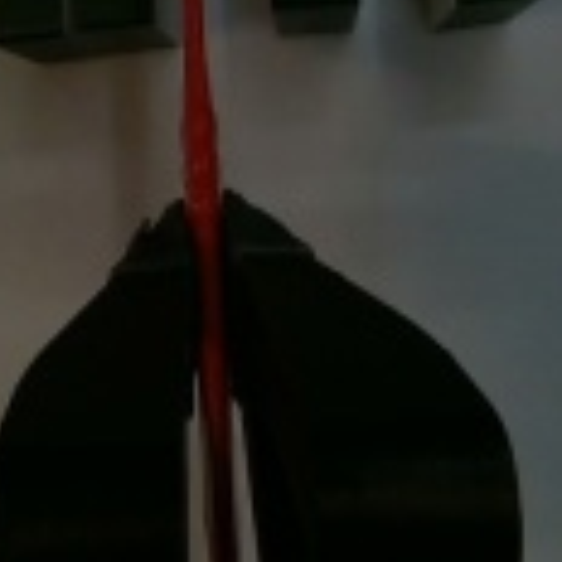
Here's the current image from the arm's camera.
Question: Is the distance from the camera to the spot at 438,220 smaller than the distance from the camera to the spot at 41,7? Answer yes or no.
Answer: No.

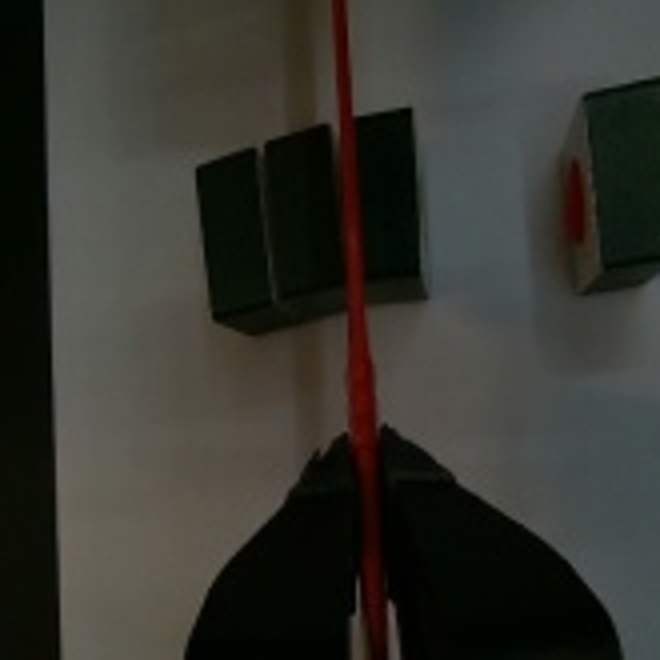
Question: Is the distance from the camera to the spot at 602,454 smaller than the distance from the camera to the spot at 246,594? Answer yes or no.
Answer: No.

